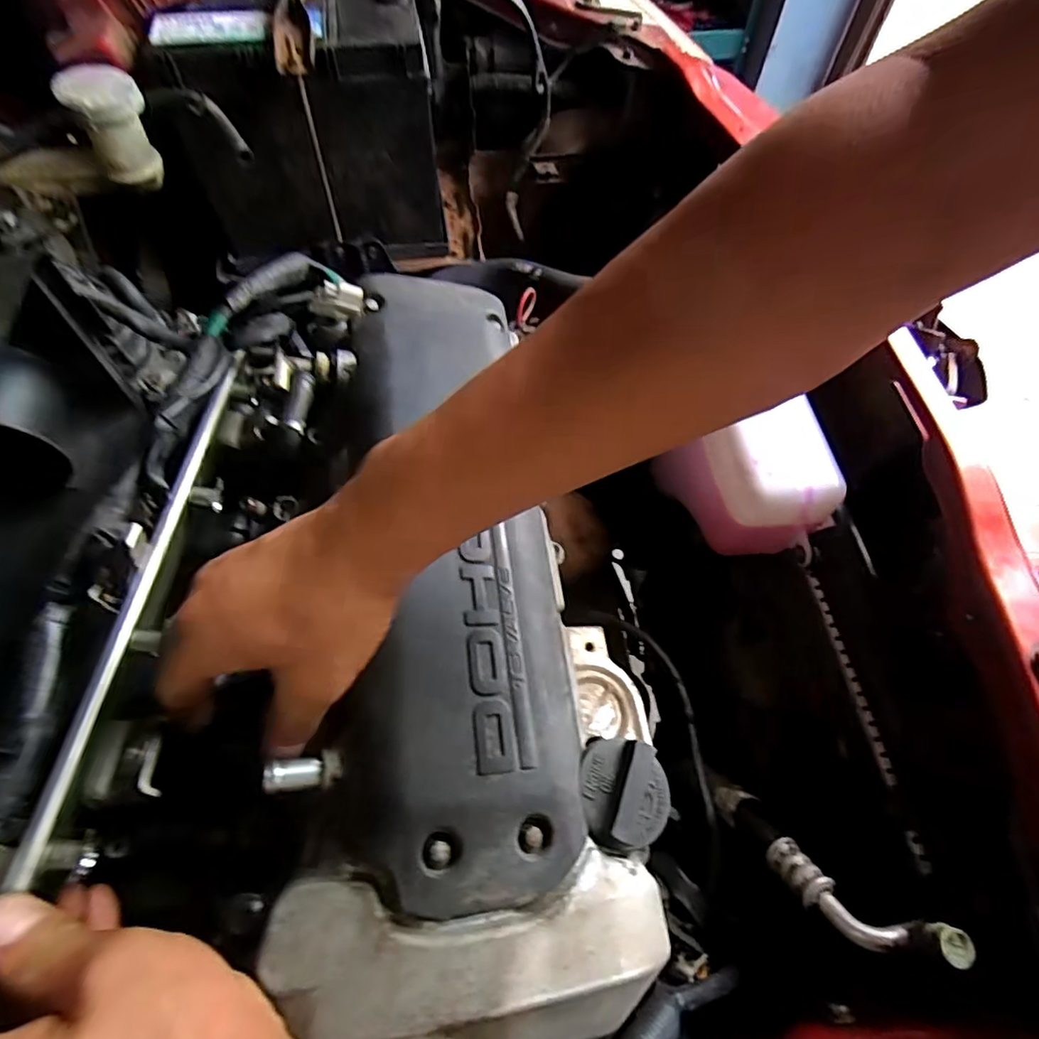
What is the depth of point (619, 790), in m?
0.28
